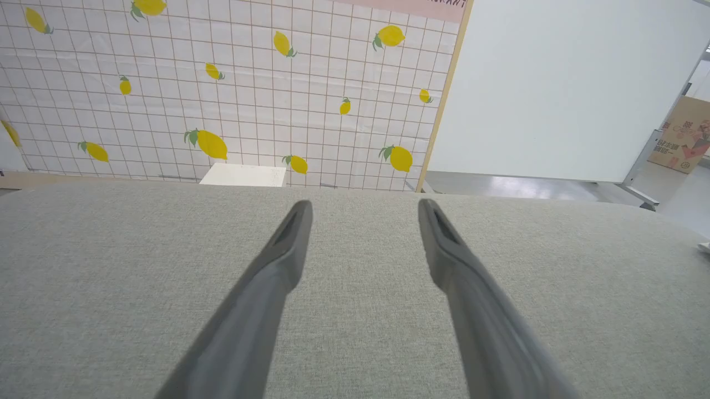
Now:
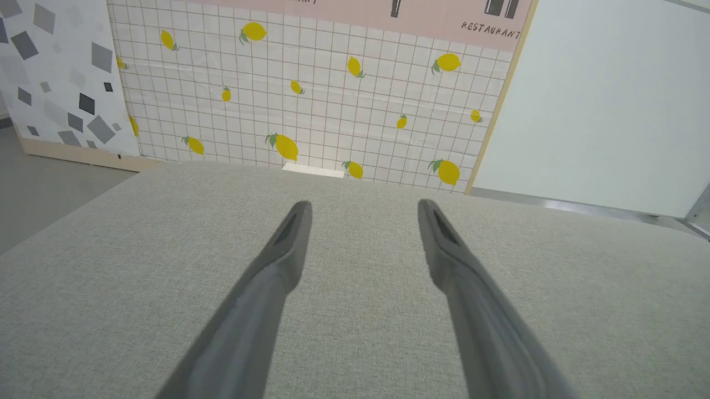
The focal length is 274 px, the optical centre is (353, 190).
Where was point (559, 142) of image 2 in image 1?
[508, 118]
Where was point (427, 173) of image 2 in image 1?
[378, 161]
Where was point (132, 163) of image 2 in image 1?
[21, 180]
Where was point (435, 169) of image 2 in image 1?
[386, 157]
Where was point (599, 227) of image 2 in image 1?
[570, 220]
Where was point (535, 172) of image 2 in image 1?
[487, 151]
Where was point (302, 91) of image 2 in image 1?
[221, 75]
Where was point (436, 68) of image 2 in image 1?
[377, 44]
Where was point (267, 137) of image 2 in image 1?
[186, 135]
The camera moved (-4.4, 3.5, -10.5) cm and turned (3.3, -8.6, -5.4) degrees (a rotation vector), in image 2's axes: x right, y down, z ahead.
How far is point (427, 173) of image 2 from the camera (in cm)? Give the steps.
Same point in image 1: (378, 161)
Lens distortion: small
With the camera's turn undone = (378, 161) rotated by (-3.3, 8.6, 5.4) degrees = (422, 181)
Shift in y = 181 - 173 = 8 px, too small to triangulate
Depth ≈ 99.5 cm
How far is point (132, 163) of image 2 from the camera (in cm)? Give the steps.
Same point in image 1: (21, 180)
Lens distortion: too large to triangulate
Depth ≈ 106.3 cm
